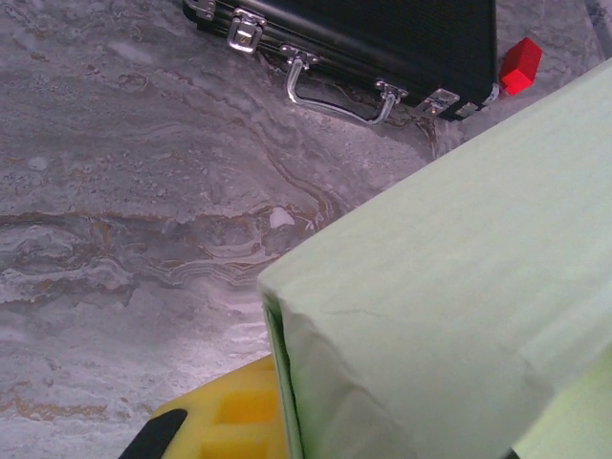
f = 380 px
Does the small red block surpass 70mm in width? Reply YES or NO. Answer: NO
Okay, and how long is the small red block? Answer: I'd guess 71mm.
